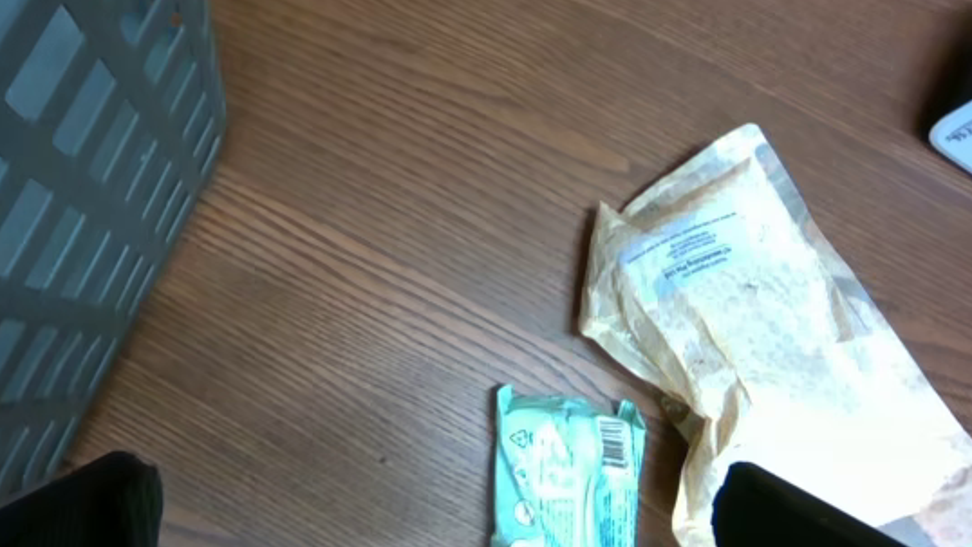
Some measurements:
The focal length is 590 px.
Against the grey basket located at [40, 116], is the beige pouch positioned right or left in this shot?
Right
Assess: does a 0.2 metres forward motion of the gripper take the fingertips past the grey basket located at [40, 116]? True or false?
True
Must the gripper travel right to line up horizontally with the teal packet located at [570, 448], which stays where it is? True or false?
True
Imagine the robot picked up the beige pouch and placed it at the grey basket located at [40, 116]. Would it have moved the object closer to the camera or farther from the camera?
Closer
